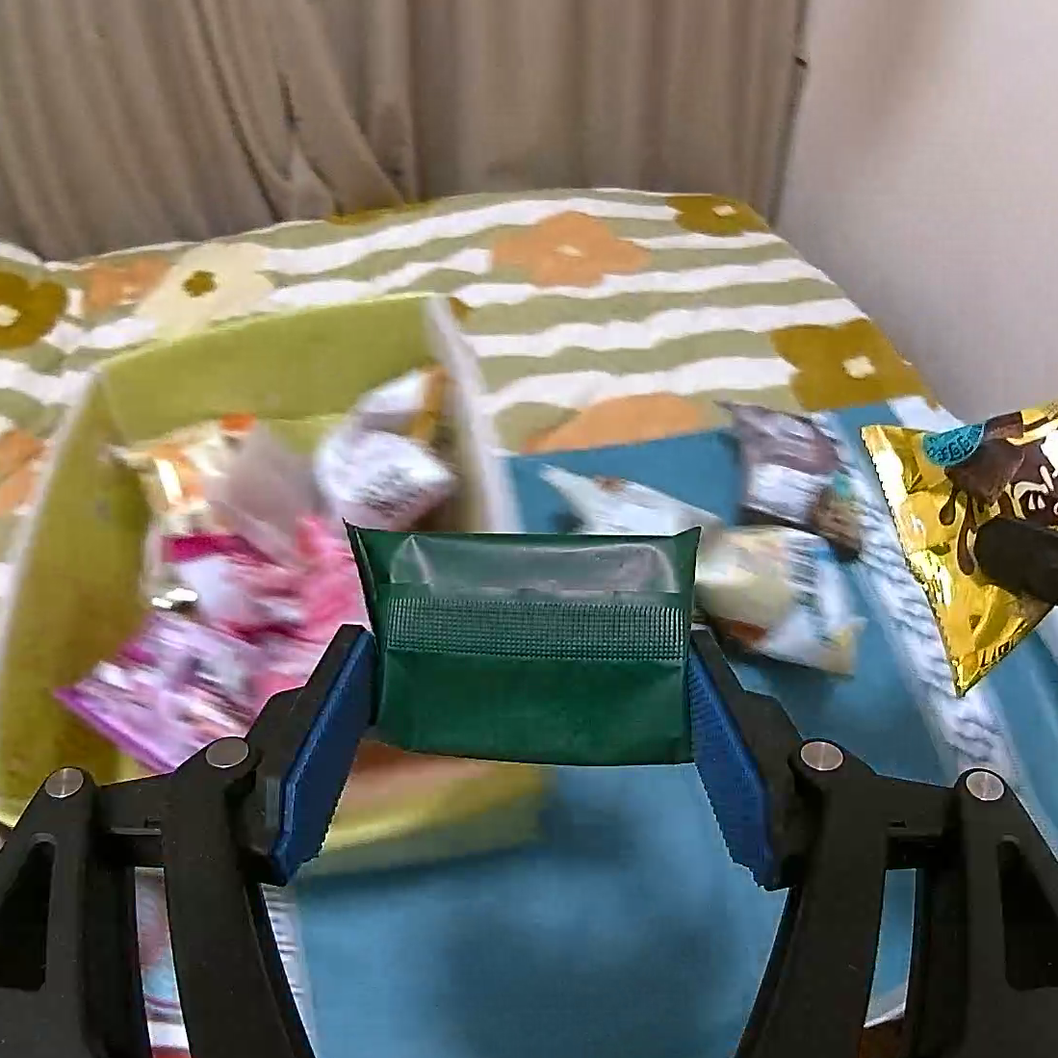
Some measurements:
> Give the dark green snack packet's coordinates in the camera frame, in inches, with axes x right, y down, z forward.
0.0, 1.2, 4.4
